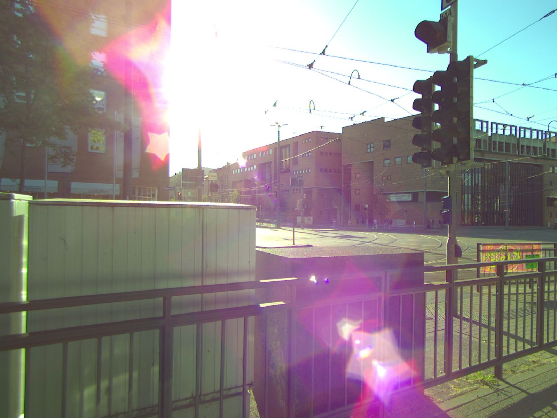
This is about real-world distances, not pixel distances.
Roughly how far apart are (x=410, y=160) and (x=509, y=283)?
4.65m

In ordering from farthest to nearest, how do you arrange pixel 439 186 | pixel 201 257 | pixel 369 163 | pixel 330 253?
pixel 369 163
pixel 439 186
pixel 330 253
pixel 201 257

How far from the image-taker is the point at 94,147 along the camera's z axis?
2554cm

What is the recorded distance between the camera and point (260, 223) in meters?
52.5

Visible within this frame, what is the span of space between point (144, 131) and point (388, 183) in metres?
52.0

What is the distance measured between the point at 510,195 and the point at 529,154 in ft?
49.0

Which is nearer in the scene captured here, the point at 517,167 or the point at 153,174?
the point at 153,174

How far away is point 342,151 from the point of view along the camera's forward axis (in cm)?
7701

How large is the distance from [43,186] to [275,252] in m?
18.9

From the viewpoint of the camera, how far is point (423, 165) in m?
5.28

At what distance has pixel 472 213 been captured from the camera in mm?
64470

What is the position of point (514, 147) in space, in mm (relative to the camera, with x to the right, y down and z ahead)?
(50188, -12612, 72330)

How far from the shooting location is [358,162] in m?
73.8

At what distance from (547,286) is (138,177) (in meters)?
25.9

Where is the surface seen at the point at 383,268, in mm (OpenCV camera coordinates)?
(3046, 1676, 9927)

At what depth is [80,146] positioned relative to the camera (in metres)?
25.0

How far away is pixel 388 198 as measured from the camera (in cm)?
6219

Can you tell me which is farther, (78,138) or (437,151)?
(78,138)

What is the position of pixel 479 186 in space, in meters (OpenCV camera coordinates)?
(37.96, -4.09, 64.40)

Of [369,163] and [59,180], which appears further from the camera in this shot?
[369,163]

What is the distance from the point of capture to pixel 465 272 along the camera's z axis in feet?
30.6

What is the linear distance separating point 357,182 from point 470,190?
21681mm

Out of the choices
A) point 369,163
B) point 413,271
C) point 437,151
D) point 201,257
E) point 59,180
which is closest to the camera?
point 437,151
